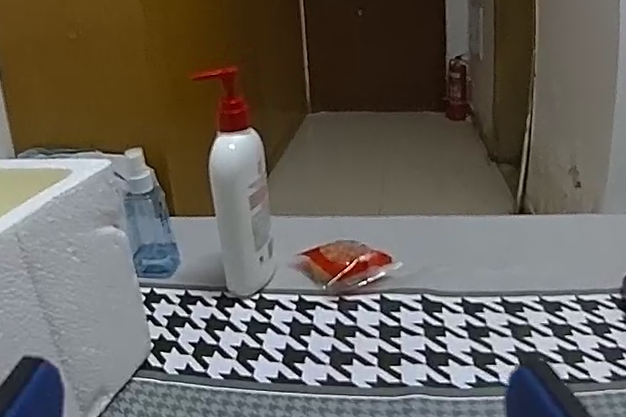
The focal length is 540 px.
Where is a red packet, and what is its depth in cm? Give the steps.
Location: (347, 265)
Edge pixels: (306, 274), (391, 255)
Apparent size = √((391 - 306)² + (274 - 255)²) = 87 px
Physical size ≈ 7.9 cm
Distance from the camera = focal length · physical size / apparent size = 540 · 7.9 / 87 = 49.0 cm
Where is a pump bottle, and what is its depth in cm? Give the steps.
Location: (244, 209)
Edge pixels: (224, 67), (253, 294)
Apparent size = √((253 - 224)² + (294 - 67)²) = 229 px
Physical size ≈ 19.9 cm
Distance from the camera = focal length · physical size / apparent size = 540 · 19.9 / 229 = 46.9 cm
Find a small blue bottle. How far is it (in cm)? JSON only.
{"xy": [147, 225], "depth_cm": 50.8}
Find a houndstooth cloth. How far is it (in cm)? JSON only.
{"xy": [369, 339], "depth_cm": 40.7}
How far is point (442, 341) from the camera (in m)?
0.39
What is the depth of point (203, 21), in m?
1.88
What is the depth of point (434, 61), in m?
3.71
